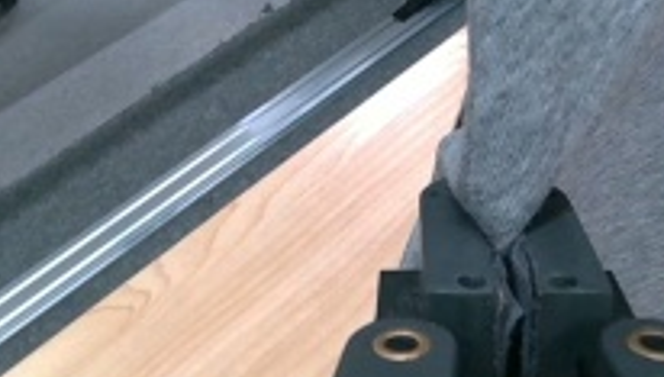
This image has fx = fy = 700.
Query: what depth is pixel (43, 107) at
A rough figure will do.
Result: Somewhere near 5 ft.
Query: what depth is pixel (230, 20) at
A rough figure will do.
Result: Somewhere near 5 ft.
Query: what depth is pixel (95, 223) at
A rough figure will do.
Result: Somewhere near 4 ft.
